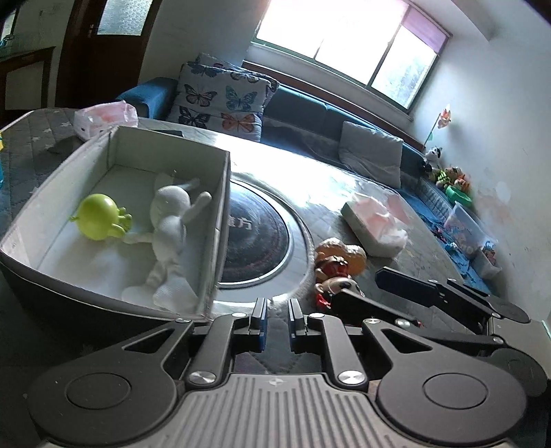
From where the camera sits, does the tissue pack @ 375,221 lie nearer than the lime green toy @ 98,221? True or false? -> False.
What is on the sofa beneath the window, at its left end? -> A cushion with a butterfly pattern is on the left end of the sofa.
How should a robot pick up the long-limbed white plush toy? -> Grip it gently around its soft body and lift it slowly clear of the sides around it.
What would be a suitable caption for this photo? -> A robot gripper reaches over a table of soft toys in a bright room with a blue sofa.
